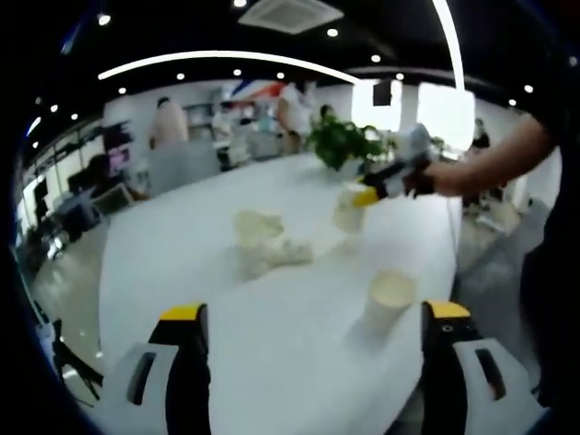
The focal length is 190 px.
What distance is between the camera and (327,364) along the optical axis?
220 millimetres

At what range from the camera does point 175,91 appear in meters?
2.966

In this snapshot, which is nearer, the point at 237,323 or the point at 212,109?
the point at 237,323

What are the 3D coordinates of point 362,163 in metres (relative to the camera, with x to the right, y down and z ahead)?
(0.250, -0.289, 0.884)

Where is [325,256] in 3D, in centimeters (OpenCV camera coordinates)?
(3.5, 7.6, 43.1)

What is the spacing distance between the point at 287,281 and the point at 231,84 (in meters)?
5.618

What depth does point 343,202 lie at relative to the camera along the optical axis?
1.176 feet

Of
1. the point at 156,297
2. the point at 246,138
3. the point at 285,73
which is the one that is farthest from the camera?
the point at 285,73

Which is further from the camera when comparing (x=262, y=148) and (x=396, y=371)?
(x=262, y=148)

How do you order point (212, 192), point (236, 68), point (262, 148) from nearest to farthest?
point (212, 192), point (262, 148), point (236, 68)

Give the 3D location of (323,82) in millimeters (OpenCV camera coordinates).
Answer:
(436, -4840, 5379)

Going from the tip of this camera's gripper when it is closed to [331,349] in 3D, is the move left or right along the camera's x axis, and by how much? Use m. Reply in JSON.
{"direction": "right", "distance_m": 0.034}

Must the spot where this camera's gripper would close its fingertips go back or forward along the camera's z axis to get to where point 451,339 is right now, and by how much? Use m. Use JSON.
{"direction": "back", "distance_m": 0.067}

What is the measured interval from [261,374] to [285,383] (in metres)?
0.037

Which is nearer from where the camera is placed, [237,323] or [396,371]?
[396,371]

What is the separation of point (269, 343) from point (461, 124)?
5.515 metres

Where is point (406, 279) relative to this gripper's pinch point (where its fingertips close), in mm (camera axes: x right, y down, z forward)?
(144, 32, 128)

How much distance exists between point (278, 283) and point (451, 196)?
1.240ft

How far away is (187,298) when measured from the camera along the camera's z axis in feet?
1.004

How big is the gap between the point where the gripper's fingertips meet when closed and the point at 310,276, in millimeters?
260

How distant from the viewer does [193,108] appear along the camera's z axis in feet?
11.463

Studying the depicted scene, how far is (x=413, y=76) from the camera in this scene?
11.520 ft

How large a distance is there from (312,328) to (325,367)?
0.072 m

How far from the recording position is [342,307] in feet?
1.023

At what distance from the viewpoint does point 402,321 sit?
274 millimetres

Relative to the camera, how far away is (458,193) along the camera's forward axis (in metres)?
0.282

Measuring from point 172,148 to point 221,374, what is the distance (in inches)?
44.27
